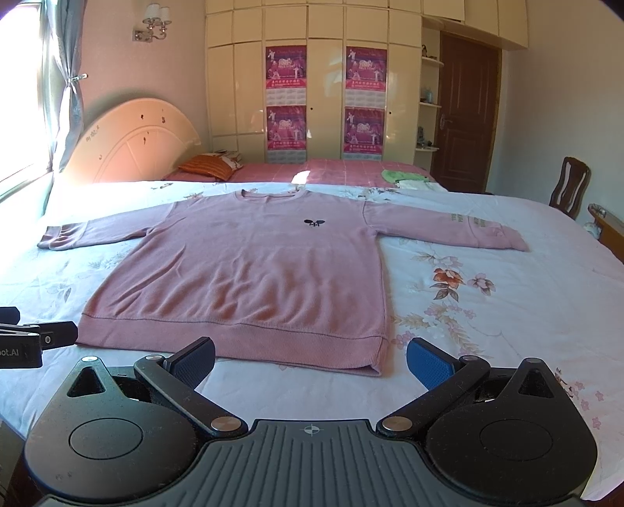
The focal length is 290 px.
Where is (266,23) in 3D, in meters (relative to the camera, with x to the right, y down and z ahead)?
(-0.428, -2.267, 1.935)

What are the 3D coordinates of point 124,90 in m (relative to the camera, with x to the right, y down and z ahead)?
(-1.164, -1.121, 1.271)

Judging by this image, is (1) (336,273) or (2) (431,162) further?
(2) (431,162)

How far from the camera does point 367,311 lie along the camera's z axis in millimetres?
352

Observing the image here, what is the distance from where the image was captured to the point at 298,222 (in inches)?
22.43

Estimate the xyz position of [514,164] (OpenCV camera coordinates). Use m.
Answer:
(2.270, -1.217, 2.582)

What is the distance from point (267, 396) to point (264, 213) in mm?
429

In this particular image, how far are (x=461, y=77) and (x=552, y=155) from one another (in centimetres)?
131.0

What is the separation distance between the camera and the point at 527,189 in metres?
2.417

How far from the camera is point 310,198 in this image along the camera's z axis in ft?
2.204

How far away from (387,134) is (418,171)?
0.720 meters

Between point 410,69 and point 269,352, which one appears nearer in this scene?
point 269,352

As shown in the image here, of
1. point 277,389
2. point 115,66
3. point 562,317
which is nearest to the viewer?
point 277,389

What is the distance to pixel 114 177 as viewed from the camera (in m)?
1.308

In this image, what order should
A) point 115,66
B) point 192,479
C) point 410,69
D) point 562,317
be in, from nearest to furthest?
point 192,479 < point 562,317 < point 115,66 < point 410,69

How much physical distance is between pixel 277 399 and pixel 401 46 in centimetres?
291.5

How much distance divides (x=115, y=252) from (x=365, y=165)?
6.283ft

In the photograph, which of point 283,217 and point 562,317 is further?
point 283,217

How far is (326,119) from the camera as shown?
2.482 meters

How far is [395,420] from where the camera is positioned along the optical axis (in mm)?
61

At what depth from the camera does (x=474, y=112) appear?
8.554 feet

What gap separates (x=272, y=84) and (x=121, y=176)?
1.667m

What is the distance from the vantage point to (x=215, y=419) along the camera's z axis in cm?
6.1
